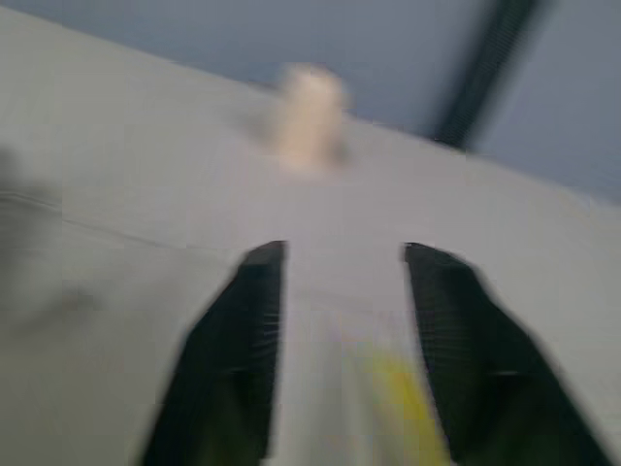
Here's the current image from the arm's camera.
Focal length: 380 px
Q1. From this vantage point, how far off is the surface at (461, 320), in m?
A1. Depth: 0.068 metres.

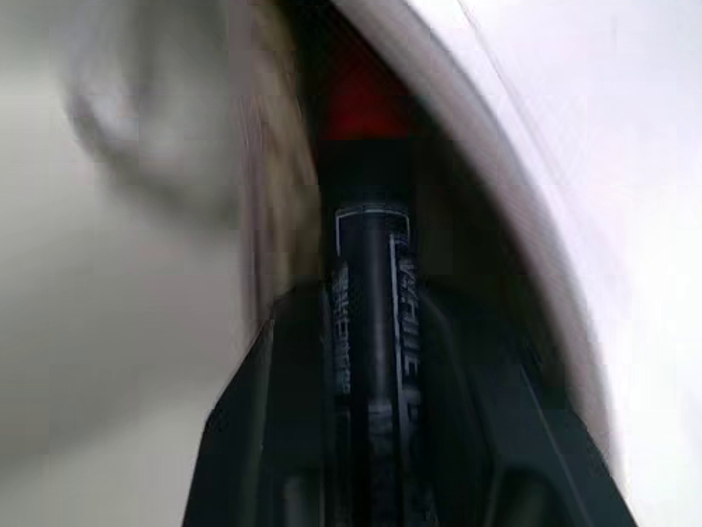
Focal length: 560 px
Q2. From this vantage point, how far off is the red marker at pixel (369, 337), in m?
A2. Depth: 0.085 metres.

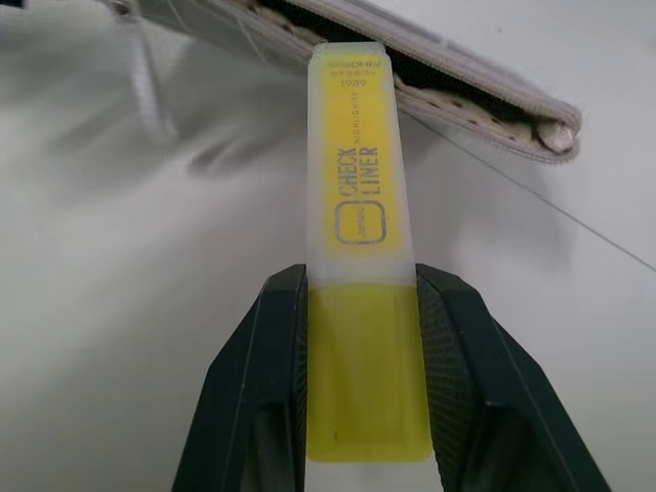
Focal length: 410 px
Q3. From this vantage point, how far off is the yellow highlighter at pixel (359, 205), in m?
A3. Depth: 0.097 metres.

